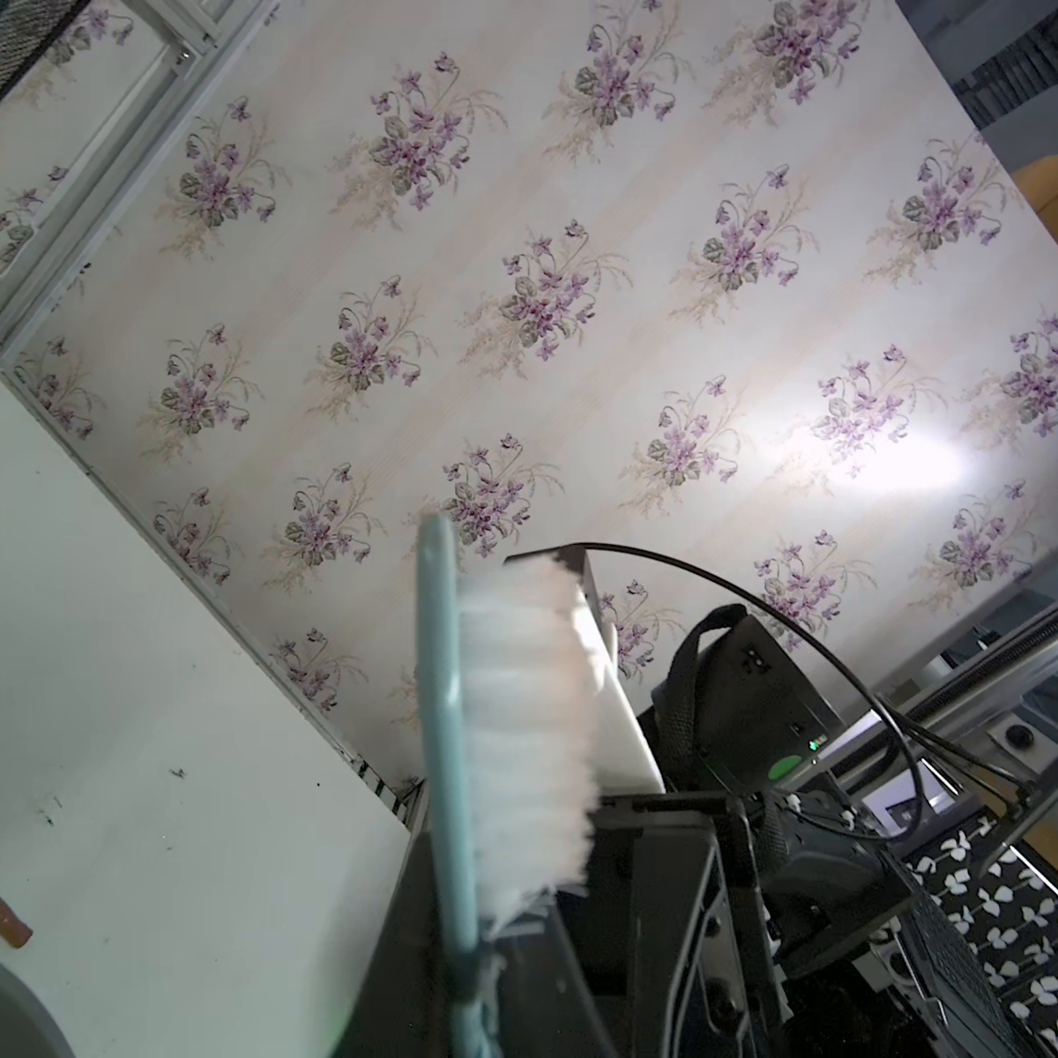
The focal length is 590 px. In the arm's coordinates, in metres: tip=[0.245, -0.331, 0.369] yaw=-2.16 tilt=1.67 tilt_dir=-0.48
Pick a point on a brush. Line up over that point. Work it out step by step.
Brush: at (444, 825)
Spot straight below the gripper: below the image
Offset right in the image ≈ -0.018 m
Offset up in the image ≈ -0.014 m, ignoring height (the point only appears above the landing spot because of the viewpoint)
Image right, in the arm's axes = (cos(yaw), sin(yaw)) = (cos(-2.16), sin(-2.16)) = (-0.556, -0.831)
Image up, in the arm's axes = (-sin(yaw), cos(yaw)) = (0.831, -0.556)
Move = offset right × image right + offset up × image up = -0.018 × (-0.556, -0.831) + (-0.014) × (0.831, -0.556) = (-0.002, 0.023) m
New position = tip + move = (0.245, -0.331) + (-0.002, 0.023) = (0.243, -0.308) m
Distance to move = √((-0.002)² + 0.023²) = 0.023 m
Lined up to begin with (within 0.02 m)? 0.023 ≥ 0.02, so no
